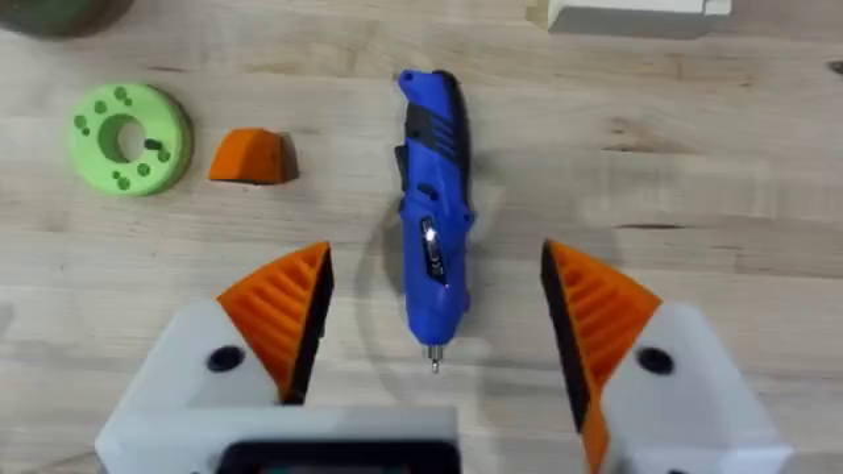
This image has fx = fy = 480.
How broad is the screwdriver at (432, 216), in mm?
54 millimetres
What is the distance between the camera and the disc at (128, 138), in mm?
388 millimetres
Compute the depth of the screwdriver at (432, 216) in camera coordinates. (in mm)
345 millimetres
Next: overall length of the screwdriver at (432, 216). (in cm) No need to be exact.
20 centimetres
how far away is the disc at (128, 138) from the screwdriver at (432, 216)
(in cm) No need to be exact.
26 centimetres
